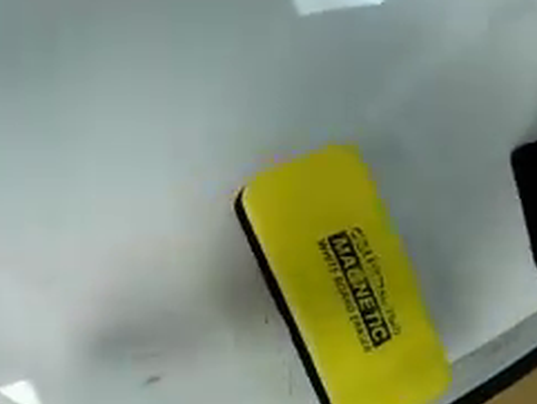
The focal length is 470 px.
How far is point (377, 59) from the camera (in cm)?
21.9
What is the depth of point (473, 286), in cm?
21.4
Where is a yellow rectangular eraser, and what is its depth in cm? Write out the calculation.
Position in the image: (315, 222)
Edges: (285, 318), (409, 262)
Size in pixels = sqrt((409 - 285)^2 + (318 - 262)^2) = 136 px
Real size ≈ 5.4 cm
Depth = focal length * real size / size in pixels = 470 * 5.4 / 136 = 18.7 cm
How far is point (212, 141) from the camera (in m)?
0.197
